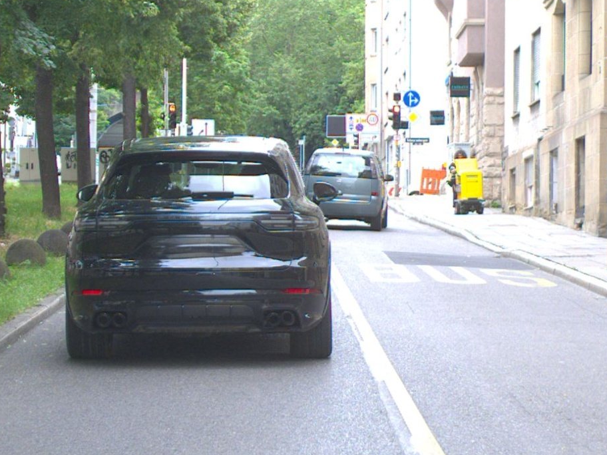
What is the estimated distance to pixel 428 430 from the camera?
1308cm

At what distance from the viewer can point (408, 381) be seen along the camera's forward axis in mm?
15719

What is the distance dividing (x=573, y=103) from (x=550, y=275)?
66.0 feet

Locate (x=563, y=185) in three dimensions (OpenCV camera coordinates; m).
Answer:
(5.67, -0.92, 49.75)

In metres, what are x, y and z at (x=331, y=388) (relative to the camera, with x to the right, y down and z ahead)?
(0.19, 1.08, 15.37)

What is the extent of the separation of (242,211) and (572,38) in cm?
3504

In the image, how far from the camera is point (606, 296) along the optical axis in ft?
82.1

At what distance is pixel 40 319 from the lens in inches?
781

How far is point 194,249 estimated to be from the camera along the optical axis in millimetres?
15835

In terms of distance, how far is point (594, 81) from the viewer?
45.7m

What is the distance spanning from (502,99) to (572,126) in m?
16.1

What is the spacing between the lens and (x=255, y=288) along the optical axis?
51.7 ft

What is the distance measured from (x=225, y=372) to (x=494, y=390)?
2098mm

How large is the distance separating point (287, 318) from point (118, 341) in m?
1.23

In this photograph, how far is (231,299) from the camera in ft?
51.6

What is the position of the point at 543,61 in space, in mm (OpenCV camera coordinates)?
(5677, -3900, 54099)

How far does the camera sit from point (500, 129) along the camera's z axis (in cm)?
6488

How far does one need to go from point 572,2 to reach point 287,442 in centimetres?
3794
